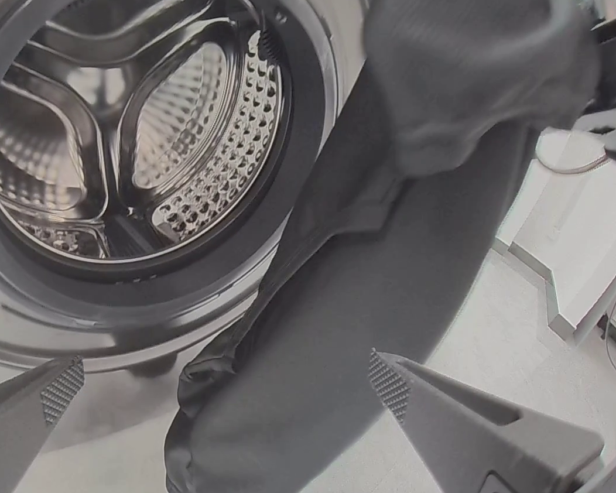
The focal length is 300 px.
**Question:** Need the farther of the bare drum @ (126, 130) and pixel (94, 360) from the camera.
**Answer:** bare drum @ (126, 130)

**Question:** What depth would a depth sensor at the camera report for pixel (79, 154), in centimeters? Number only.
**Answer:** 36.1

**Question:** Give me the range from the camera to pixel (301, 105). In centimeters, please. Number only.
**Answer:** 28.5

